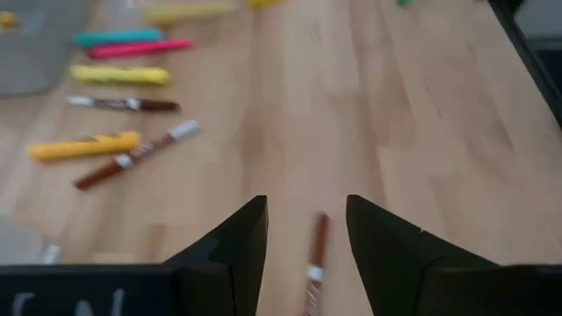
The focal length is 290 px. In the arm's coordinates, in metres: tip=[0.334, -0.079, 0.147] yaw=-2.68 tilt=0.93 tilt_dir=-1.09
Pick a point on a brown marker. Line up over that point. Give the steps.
Brown marker: at (315, 260)
Going straight down, the gripper lands at: (303, 283)
Gap right in the picture: about 0.011 m
Gap up in the picture: about 0.018 m
Picture right, in the arm's axes = (cos(yaw), sin(yaw)) = (cos(-2.68), sin(-2.68)) = (-0.895, -0.445)
Picture up, in the arm's axes = (-sin(yaw), cos(yaw)) = (0.445, -0.895)
Move = gap right * picture right + gap up * picture up = 0.011 * (-0.895, -0.445) + 0.018 * (0.445, -0.895) = (-0.002, -0.021) m
New position = tip + move = (0.334, -0.079) + (-0.002, -0.021) = (0.332, -0.100) m
Length of the move = sqrt((-0.002)^2 + (-0.021)^2) = 0.021 m
Already lined up (within 0.02 m)? 0.021 >= 0.02, so no
